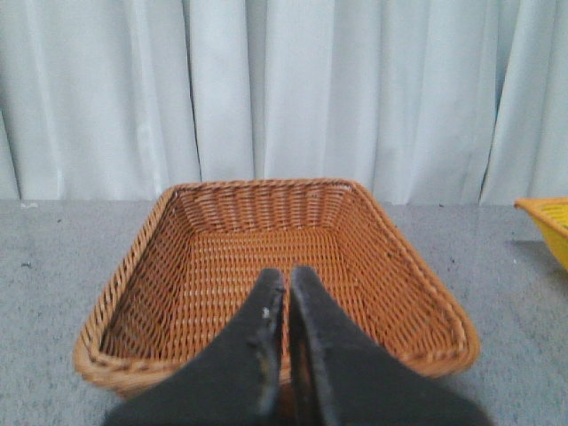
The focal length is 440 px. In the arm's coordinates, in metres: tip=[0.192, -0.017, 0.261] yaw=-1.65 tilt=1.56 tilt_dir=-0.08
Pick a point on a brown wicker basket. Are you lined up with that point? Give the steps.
Brown wicker basket: pixel (204, 244)
Spot straight below the gripper: below the picture
Offset right in the picture ≈ -0.078 m
Offset up in the picture ≈ 0.350 m
Picture right, in the arm's axes = (cos(yaw), sin(yaw)) = (cos(-1.65), sin(-1.65)) = (-0.079, -0.997)
Picture up, in the arm's axes = (-sin(yaw), cos(yaw)) = (0.997, -0.079)
Move = offset right · picture right + offset up · picture up = -0.078 · (-0.079, -0.997) + 0.350 · (0.997, -0.079) = (0.355, 0.050) m
New position = tip + move = (0.192, -0.017) + (0.355, 0.050) = (0.547, 0.033) m
Distance to move = √(0.355² + 0.050²) = 0.359 m
Lined up (within 0.02 m)? 0.359 ≥ 0.02, so no
